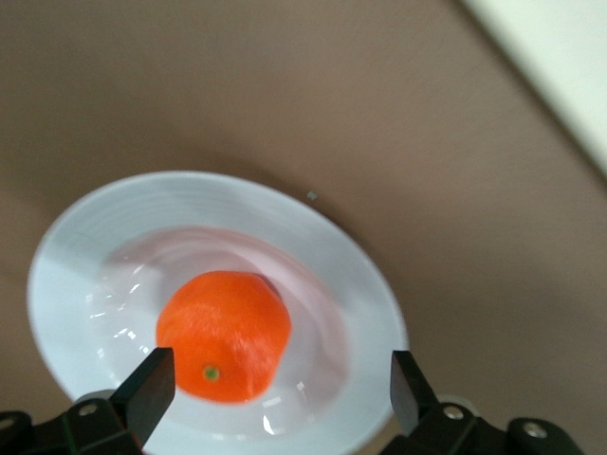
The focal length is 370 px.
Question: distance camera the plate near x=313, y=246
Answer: From the look of it, the plate near x=313, y=246 is 18.2 centimetres from the camera.

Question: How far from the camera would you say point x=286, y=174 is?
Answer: The camera is separated from point x=286, y=174 by 19.8 centimetres.

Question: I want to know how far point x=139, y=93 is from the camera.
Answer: From the look of it, point x=139, y=93 is 18.9 centimetres from the camera.

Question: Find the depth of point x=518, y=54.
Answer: In this image, the depth of point x=518, y=54 is roughly 16.2 centimetres.

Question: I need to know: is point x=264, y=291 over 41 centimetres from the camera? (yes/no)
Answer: no

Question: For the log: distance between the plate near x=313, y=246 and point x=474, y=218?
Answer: In the real scene, the plate near x=313, y=246 and point x=474, y=218 are separated by 8.8 centimetres, point to point.

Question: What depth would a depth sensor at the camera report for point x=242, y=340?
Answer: Relative to the camera, point x=242, y=340 sits at a depth of 17.5 centimetres.

